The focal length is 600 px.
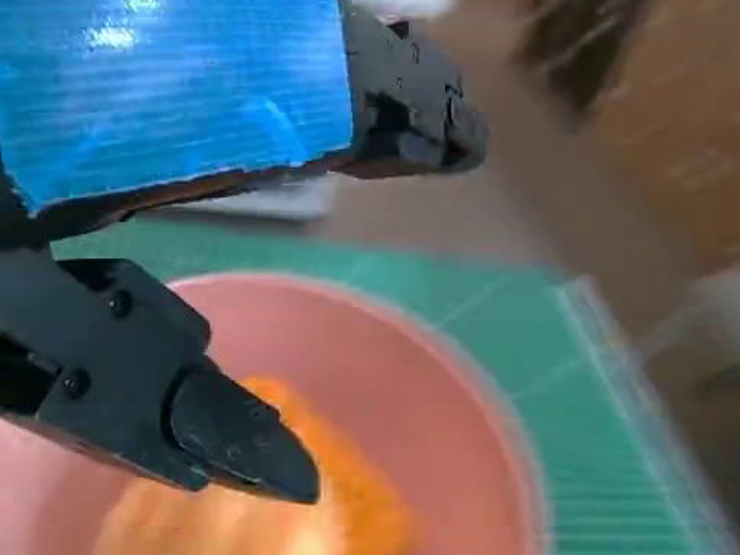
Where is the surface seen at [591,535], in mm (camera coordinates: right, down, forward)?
(124, 145, 339)

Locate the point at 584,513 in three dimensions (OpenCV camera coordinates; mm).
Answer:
(123, 136, 349)

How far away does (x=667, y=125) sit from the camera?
212.6cm

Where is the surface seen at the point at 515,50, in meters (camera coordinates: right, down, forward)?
(0.802, -1.247, 3.263)

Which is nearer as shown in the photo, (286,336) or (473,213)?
(286,336)

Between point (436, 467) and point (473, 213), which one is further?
point (473, 213)

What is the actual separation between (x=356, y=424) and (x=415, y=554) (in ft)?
0.221

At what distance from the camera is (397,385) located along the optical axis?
29.4cm

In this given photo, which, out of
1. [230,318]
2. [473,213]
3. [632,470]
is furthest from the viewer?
[473,213]

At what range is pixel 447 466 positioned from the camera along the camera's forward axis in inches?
10.71

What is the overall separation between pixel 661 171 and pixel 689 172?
11.8 cm

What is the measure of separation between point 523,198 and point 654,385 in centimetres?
81.4

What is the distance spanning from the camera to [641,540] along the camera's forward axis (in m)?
0.345

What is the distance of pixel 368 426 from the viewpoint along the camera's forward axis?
0.300 m

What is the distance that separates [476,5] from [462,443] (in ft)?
12.106

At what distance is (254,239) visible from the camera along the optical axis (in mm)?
465

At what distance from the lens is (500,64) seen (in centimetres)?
321.2

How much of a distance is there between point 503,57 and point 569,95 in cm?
77.3

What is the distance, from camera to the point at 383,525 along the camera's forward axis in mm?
259

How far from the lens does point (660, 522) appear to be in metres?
0.358

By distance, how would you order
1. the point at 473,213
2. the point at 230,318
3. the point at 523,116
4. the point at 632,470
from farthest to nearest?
the point at 523,116
the point at 473,213
the point at 632,470
the point at 230,318

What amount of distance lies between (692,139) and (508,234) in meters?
0.746
